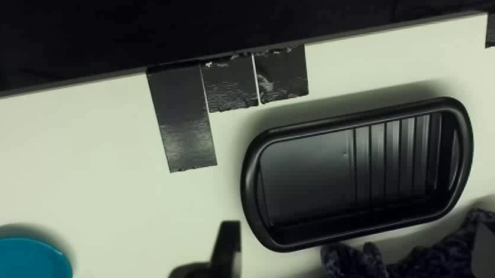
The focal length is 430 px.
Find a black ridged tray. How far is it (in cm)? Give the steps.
Pixel: (358, 174)
Edges: (241, 197), (472, 155)
Size in pixels = sqrt((472 - 241)^2 + (197 - 155)^2) = 235 px
Physical size: about 25.9 cm
Distance = focal length * physical size / size in pixels = 430 * 25.9 / 235 = 47.4 cm
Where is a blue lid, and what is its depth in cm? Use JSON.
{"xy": [21, 270], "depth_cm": 47.1}
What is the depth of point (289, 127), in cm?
43.4
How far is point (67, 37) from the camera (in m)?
1.011
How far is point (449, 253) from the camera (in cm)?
51.9
